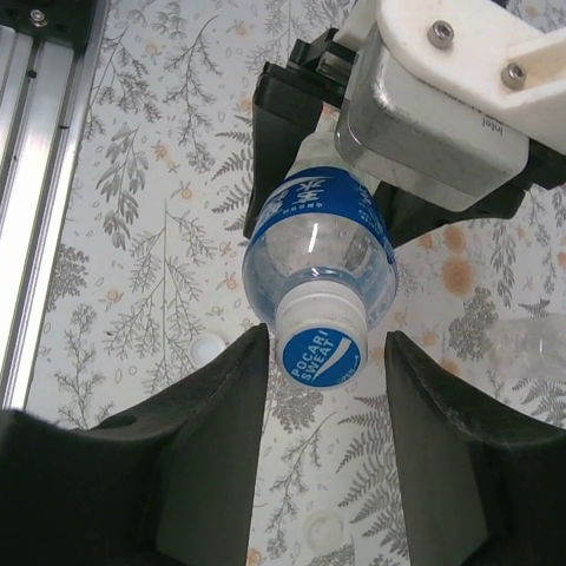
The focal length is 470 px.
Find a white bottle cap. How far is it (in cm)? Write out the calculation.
Pixel: (321, 317)
Edges: (321, 280), (321, 388)
Size in pixels = 388 - 280 = 108 px
Real size ≈ 3.5 cm
Distance from the camera = focal length × real size / size in pixels = 470 × 3.5 / 108 = 15.2 cm
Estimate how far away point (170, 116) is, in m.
0.413
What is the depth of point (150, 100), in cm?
40.8
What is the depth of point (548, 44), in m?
0.104
